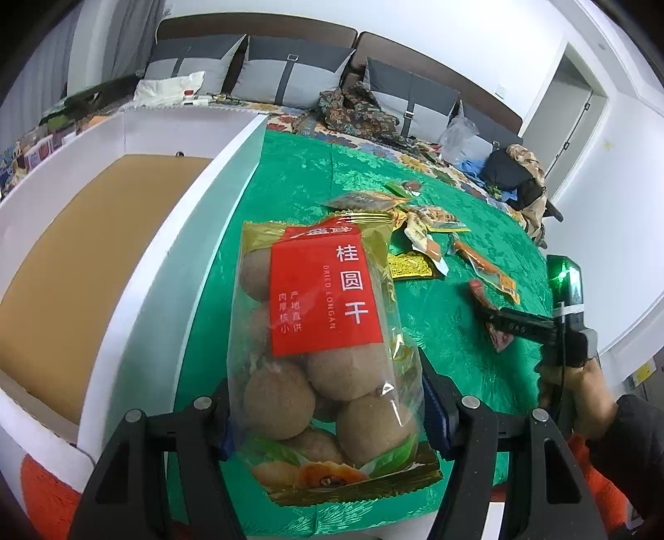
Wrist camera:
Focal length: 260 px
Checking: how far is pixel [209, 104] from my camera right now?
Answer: Maybe 815 mm.
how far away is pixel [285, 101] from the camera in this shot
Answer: About 1012 mm from the camera.
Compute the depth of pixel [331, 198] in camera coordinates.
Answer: Roughly 400 mm from the viewpoint.
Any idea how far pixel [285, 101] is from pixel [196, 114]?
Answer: Around 942 mm.
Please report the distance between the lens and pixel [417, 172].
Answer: I'd estimate 651 mm.
